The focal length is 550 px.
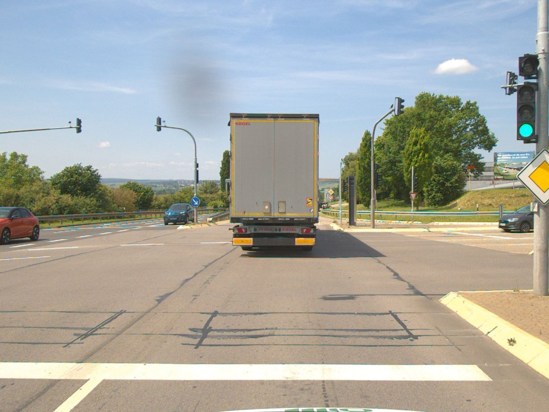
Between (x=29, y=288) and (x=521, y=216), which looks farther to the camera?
(x=521, y=216)

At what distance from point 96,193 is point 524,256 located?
4856 cm

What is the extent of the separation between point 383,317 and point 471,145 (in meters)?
66.5

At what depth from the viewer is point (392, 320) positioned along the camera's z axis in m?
7.41

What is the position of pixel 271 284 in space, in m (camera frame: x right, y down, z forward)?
(-0.05, 1.44, 10.73)

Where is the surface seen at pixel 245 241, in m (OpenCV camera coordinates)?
(-0.81, 0.94, 15.48)

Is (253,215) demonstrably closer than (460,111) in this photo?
Yes

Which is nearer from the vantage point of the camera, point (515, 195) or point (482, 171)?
point (515, 195)

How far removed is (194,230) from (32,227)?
9298mm

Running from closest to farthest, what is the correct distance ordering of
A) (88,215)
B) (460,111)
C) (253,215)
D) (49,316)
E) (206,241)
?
1. (49,316)
2. (253,215)
3. (206,241)
4. (88,215)
5. (460,111)

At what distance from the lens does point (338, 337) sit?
6450mm

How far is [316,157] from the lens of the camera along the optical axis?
15.3 m

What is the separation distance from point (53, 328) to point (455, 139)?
218ft

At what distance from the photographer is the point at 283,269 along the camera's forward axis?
43.8 ft

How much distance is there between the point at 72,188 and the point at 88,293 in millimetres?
49899

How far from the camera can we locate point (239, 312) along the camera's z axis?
8.05 metres

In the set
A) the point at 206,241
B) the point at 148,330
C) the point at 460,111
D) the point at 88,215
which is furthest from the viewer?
the point at 460,111

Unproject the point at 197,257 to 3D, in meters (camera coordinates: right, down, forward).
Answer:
(-2.22, 1.43, 16.24)

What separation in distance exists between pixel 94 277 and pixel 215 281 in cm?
266

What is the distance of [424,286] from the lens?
1050cm

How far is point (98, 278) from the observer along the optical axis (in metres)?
11.5

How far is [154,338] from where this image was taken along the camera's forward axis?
21.1 ft

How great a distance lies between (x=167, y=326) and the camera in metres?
7.15
